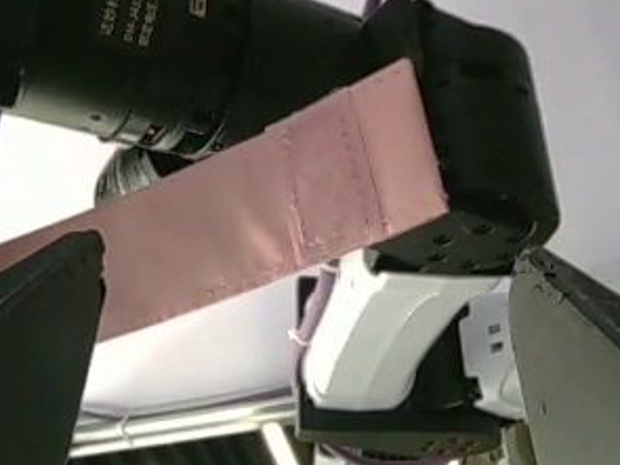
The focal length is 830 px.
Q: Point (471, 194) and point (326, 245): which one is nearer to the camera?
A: Point (326, 245).
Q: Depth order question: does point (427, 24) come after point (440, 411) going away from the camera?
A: No.
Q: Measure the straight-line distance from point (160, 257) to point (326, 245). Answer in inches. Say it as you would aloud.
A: Two inches.
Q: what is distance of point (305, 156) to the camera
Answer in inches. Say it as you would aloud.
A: Eight inches.
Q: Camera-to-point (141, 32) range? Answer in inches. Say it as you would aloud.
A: Eight inches.
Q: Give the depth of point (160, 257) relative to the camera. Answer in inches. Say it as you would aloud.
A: Nine inches.
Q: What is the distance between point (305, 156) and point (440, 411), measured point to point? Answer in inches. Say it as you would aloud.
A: Eleven inches.
